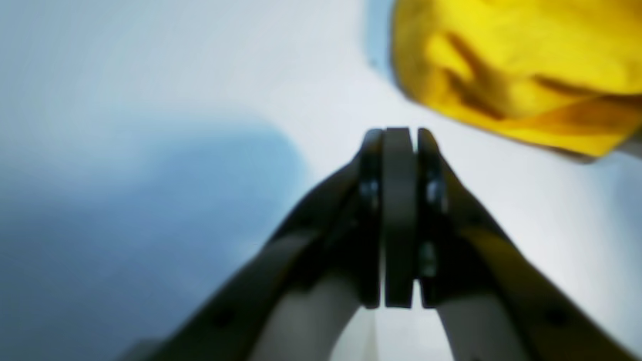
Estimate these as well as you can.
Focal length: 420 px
Prompt: Quick check: how far is the spot at pixel x=179, y=228 from the spot at pixel x=282, y=25? [inches] No need to be exact.
Response: 3 inches

Prompt: how far is the spot at pixel x=176, y=118 from the spot at pixel x=592, y=109 in real life
[inches] No need to be exact.
Response: 6 inches

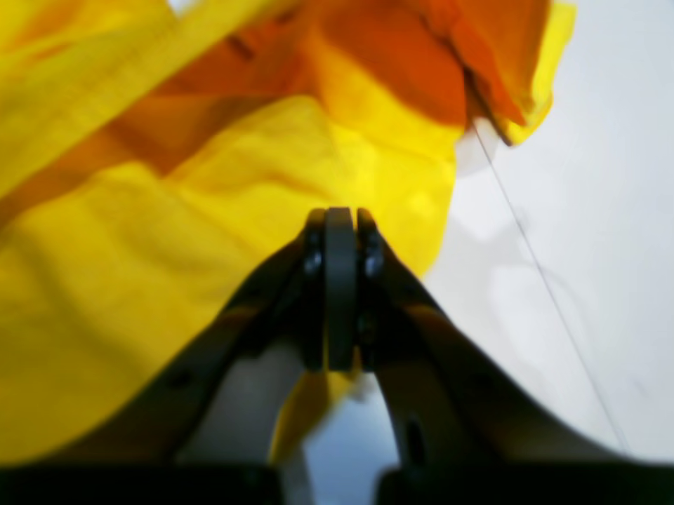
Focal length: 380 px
Prompt: Quick check: how far is the spot at pixel x=450, y=356 from the spot at pixel x=287, y=265? [inches] No need to be exact.
Response: 2 inches

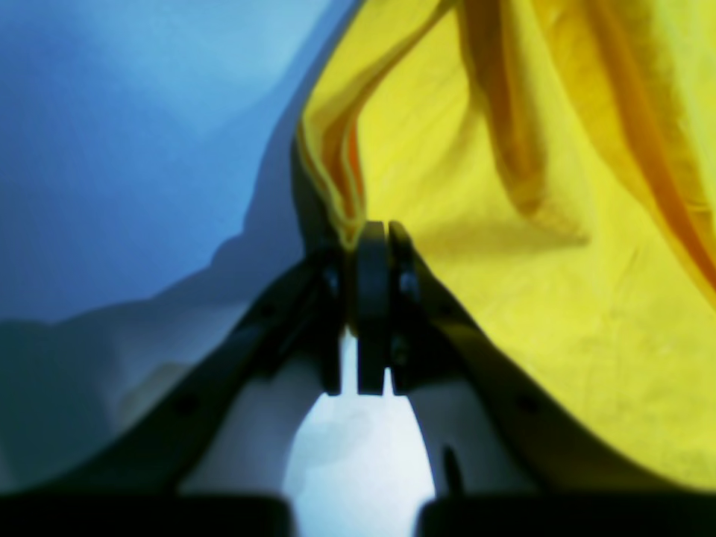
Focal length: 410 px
Prompt: Quick check: how far is the spot at pixel x=42, y=193 from the spot at pixel x=235, y=365? [inches] No need to be exact.
Response: 3 inches

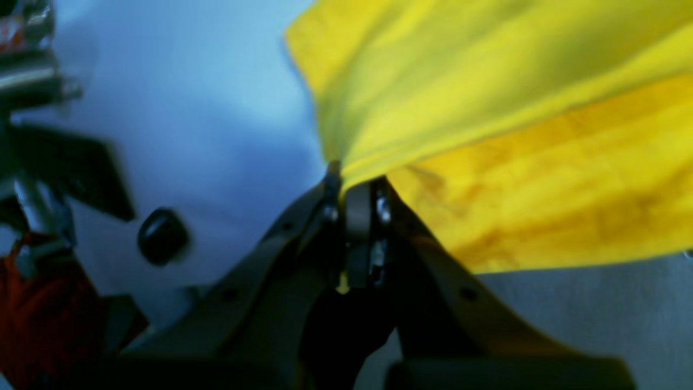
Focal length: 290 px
Prompt: Quick check: how far is the spot at pixel x=243, y=78 from the spot at pixel x=156, y=200? [inches] No need to be exact.
Response: 10 inches

